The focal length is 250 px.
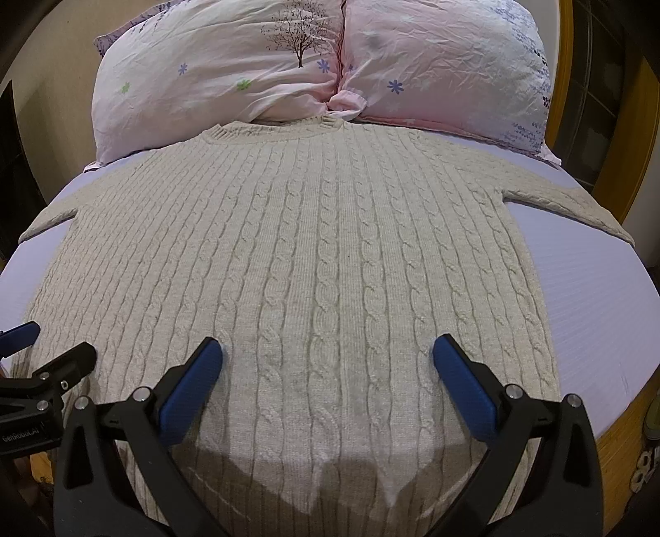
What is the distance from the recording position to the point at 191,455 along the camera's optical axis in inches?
3.06

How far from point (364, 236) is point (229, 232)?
0.093 meters

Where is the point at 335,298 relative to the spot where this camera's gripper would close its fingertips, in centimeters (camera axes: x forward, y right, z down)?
(0.3, 0.3, -2.4)

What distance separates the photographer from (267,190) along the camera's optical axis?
0.671ft

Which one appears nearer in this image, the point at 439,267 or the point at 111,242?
the point at 439,267

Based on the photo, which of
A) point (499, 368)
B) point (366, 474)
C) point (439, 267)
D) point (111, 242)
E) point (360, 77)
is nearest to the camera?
point (366, 474)

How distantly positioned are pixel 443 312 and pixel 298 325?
0.076 m

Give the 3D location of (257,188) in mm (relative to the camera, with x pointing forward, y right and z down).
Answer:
(206, -62, -74)

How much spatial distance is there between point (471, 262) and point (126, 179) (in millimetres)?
418

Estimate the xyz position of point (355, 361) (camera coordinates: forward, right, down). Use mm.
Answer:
(109, 12, 39)

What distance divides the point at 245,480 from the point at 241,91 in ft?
1.440

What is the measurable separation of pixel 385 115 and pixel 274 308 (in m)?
0.375

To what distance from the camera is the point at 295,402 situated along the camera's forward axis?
0.097 metres

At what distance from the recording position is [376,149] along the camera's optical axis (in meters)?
0.268

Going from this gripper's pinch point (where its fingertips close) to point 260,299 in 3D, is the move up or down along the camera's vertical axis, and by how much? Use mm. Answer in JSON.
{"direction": "up", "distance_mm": 23}

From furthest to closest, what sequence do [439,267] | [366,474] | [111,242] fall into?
[111,242] → [439,267] → [366,474]

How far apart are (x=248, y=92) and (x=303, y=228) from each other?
0.986 ft

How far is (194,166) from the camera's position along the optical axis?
0.839ft

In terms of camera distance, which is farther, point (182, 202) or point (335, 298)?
point (182, 202)

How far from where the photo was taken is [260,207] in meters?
0.188

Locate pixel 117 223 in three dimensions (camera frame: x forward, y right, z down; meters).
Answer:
(0.189, -0.216, -0.051)

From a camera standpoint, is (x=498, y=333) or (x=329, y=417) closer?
(x=329, y=417)

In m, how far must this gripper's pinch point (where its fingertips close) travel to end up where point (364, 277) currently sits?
0.041

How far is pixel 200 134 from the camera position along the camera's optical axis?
325 mm

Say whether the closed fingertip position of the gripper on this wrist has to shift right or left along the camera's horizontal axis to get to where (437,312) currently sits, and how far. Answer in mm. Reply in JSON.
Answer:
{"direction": "right", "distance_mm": 56}

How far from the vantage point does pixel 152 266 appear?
0.148m

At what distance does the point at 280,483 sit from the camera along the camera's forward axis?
7.4cm
